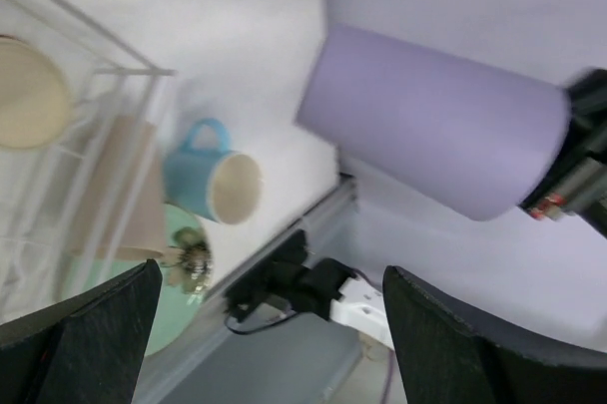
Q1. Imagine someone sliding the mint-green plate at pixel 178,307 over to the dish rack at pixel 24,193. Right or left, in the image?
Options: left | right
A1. left

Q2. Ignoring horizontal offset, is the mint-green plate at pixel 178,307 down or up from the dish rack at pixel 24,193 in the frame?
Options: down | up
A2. down

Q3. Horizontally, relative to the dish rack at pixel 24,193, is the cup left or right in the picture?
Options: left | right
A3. right

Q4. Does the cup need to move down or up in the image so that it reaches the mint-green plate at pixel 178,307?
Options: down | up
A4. down

